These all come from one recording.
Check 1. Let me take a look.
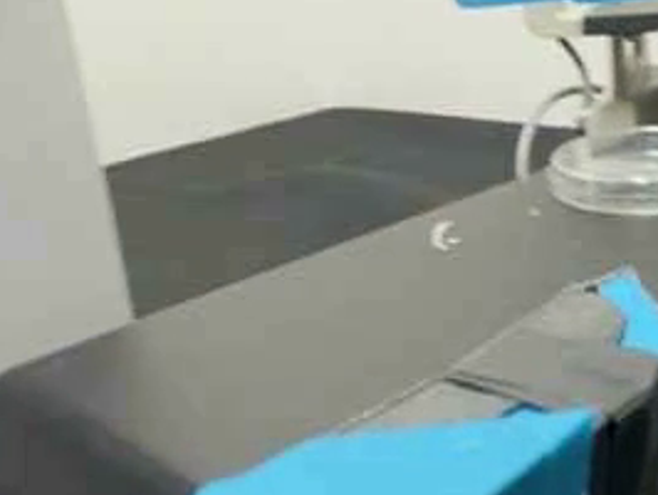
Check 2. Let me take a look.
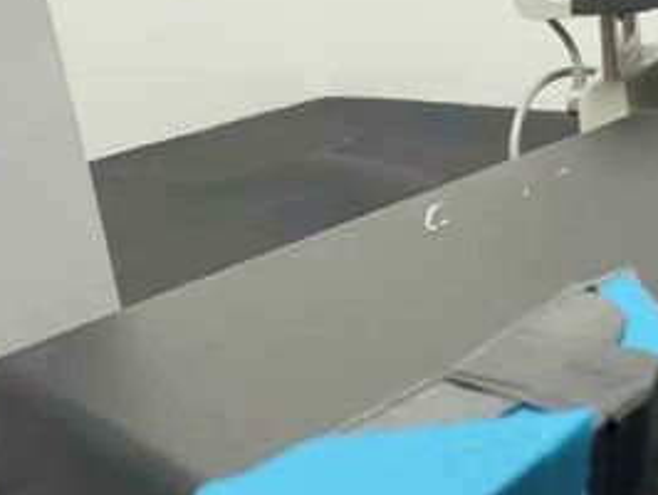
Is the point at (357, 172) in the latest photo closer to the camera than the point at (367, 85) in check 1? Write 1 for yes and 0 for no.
1
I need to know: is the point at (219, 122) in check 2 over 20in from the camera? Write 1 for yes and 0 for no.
1
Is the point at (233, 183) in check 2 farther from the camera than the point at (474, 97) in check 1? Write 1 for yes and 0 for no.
0
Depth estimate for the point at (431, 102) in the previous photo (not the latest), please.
43.9in
